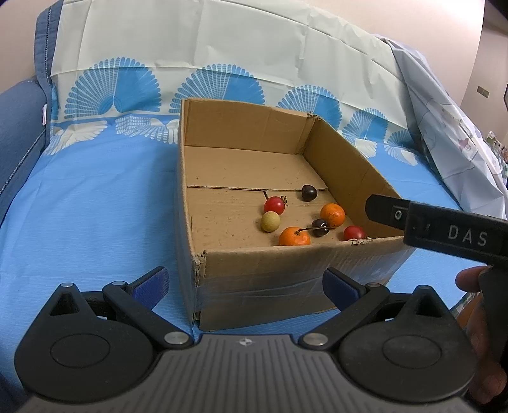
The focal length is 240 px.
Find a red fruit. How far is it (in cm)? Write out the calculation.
Pixel: (274, 204)
Endpoints: (264, 203), (285, 206)
Size in the image = sqrt((285 - 264)**2 + (206 - 203)**2) = 21 px
Actual size ~ 3.1 cm
Depth = focal length * actual size / size in the image = 240 * 3.1 / 21 = 35.4 cm
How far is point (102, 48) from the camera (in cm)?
40.4
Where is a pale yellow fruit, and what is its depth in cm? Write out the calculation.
Pixel: (270, 220)
Endpoints: (270, 211), (270, 232)
Size in the image = 232 - 211 = 21 px
Actual size ~ 2.9 cm
Depth = focal length * actual size / size in the image = 240 * 2.9 / 21 = 33.1 cm
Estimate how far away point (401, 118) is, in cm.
83.4
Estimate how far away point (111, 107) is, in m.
0.507
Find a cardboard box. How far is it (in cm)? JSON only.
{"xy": [242, 154], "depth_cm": 47.5}
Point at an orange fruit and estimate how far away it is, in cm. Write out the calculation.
Pixel: (332, 213)
Endpoints: (323, 205), (343, 223)
Size in the image = sqrt((343 - 323)**2 + (223 - 205)**2) = 27 px
Actual size ~ 4.2 cm
Depth = focal length * actual size / size in the image = 240 * 4.2 / 27 = 37.3 cm
